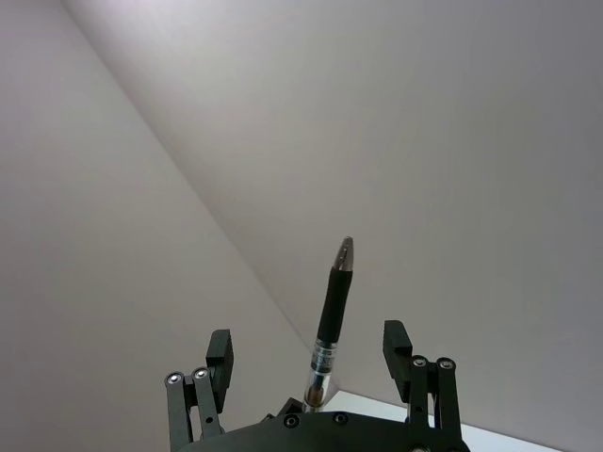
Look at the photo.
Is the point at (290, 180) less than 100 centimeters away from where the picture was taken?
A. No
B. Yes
B. Yes
